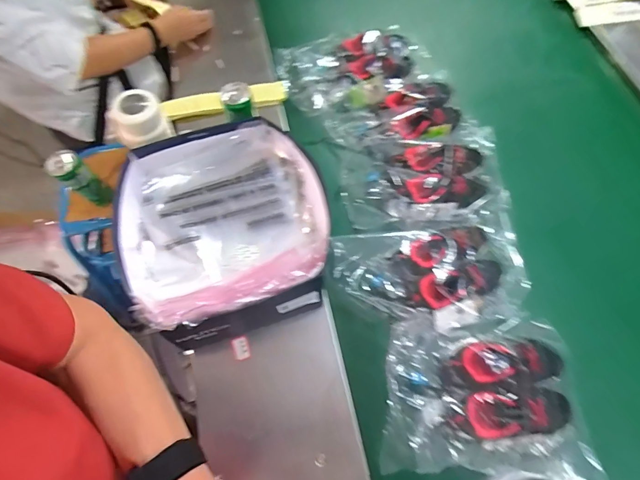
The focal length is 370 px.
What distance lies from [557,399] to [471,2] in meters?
0.914

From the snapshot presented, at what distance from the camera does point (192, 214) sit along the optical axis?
2.071 ft

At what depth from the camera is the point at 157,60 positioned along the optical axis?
2.880ft

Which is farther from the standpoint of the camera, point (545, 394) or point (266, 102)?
point (266, 102)

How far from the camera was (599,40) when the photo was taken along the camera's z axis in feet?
2.846

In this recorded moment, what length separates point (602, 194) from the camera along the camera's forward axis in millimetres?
835

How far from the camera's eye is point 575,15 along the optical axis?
2.886 ft

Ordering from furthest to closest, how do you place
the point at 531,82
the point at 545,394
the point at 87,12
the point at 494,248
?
the point at 531,82
the point at 87,12
the point at 494,248
the point at 545,394

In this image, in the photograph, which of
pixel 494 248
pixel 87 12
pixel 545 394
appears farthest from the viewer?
pixel 87 12

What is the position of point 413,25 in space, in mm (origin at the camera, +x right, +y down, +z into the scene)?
(234, -546, 957)

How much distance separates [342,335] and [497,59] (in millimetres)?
767

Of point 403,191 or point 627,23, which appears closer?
point 403,191

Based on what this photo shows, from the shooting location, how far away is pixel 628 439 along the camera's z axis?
83.1 cm

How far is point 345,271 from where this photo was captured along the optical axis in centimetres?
61.1

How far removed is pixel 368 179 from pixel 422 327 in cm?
31.1

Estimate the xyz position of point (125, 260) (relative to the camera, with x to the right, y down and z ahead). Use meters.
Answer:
(-0.317, 0.032, 0.572)

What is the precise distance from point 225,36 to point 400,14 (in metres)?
0.446

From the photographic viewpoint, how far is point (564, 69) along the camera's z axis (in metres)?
0.871

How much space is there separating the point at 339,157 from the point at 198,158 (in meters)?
0.281

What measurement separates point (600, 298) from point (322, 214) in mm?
655

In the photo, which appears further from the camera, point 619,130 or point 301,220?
point 619,130

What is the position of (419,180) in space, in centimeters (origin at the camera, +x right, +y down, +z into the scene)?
(17.8, -10.9, 68.7)

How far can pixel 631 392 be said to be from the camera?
81.4cm
